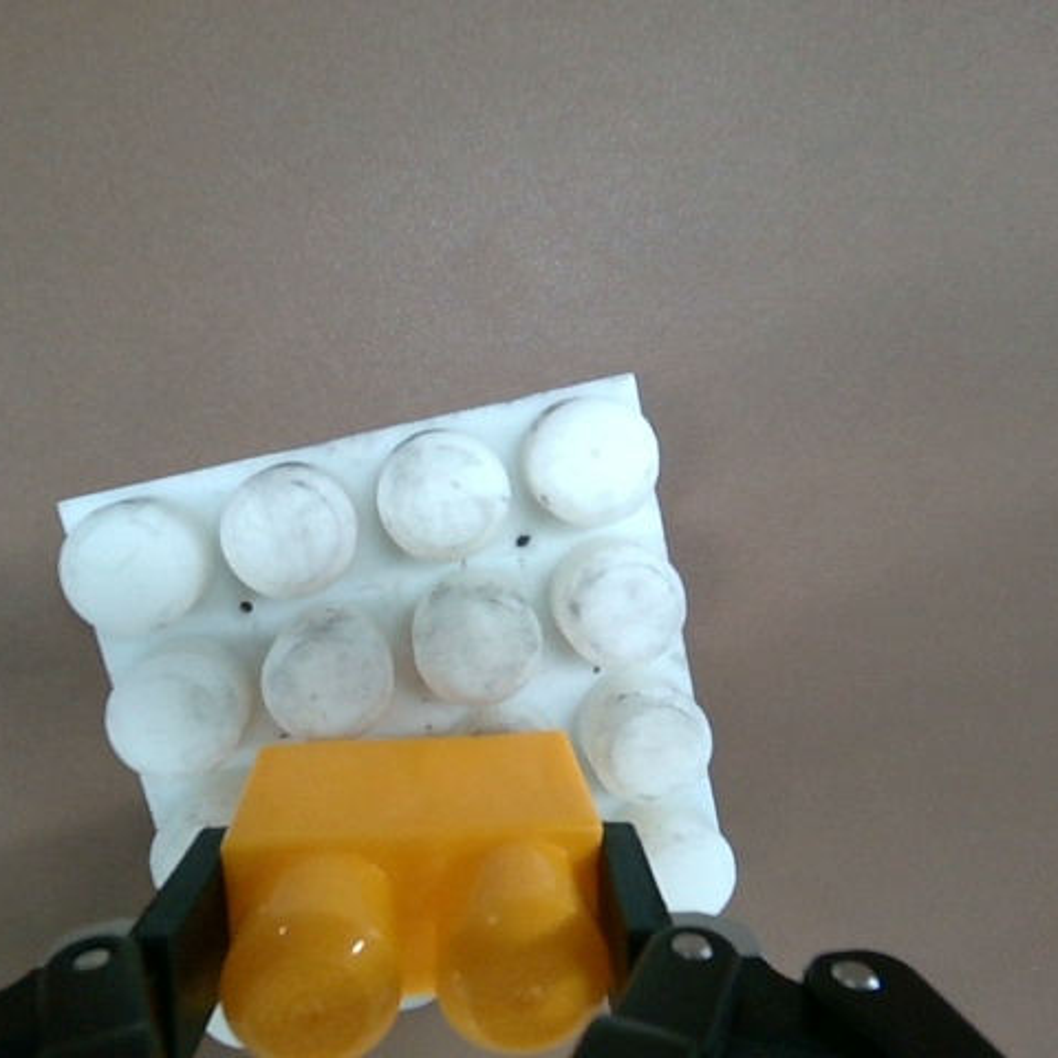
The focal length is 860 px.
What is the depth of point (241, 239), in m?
0.18
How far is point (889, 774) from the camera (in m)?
0.21
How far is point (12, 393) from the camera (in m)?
0.18
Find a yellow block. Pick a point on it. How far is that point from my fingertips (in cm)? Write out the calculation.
Where the fingertips would meet: pixel (420, 861), depth ≈ 16.4 cm
Yellow block: pixel (402, 869), depth ≈ 13.3 cm
Forward = object depth − fingertip depth = 13.3 − 16.4 = -3.1 cm
Right of the fingertips ≈ -0.1 cm
Down from the fingertips ≈ -1.0 cm
Distance = √(forward² + right² + down²) = √((-3.1)² + (-0.1)² + (-1.0)²) = 3.3 cm
